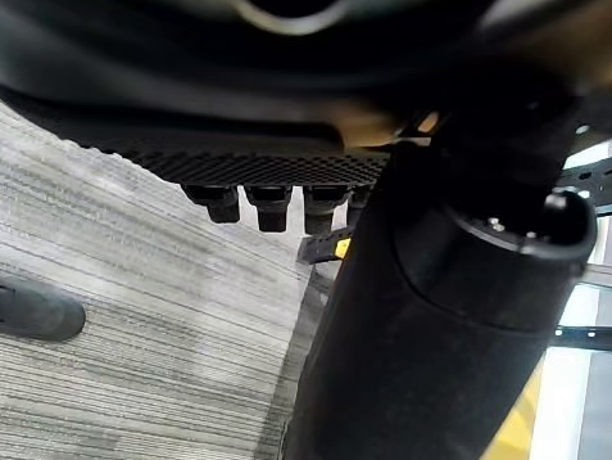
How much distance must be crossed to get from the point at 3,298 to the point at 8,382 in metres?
0.105

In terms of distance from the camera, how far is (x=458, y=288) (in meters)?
0.061

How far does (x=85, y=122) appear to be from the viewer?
2.32 inches

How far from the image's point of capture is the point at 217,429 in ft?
1.939

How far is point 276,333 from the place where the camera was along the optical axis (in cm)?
65.6

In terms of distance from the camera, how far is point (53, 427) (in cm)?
48.5

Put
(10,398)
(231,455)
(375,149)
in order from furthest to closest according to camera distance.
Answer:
1. (231,455)
2. (10,398)
3. (375,149)

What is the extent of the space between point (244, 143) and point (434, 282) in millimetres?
39

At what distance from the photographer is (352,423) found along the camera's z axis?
75 millimetres

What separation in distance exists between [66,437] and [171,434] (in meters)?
0.135

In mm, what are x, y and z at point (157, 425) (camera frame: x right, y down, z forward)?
(-215, 284, 548)

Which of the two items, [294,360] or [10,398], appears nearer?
[10,398]

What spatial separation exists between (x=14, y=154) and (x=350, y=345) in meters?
0.570

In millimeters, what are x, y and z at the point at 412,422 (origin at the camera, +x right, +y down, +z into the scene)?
(20, 36, 71)

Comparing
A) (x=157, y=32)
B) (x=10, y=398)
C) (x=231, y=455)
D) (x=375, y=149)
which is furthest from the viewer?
(x=231, y=455)

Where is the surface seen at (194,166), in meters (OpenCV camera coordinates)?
(-0.026, -0.015, 0.094)

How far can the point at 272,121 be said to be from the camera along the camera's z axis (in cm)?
5.9

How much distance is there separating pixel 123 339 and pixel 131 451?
0.157m

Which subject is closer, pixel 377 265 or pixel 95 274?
pixel 377 265

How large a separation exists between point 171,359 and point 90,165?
29.5cm

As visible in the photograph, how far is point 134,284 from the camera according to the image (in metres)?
0.550

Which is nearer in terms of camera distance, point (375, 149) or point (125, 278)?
point (375, 149)

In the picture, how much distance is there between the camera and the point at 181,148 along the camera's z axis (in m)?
0.069
